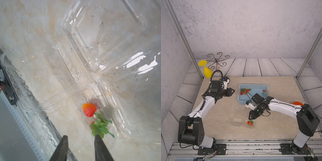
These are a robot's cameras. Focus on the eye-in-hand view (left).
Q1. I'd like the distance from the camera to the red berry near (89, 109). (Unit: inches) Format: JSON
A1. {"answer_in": 5.8}

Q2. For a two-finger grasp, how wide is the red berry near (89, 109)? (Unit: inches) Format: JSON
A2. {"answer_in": 0.9}

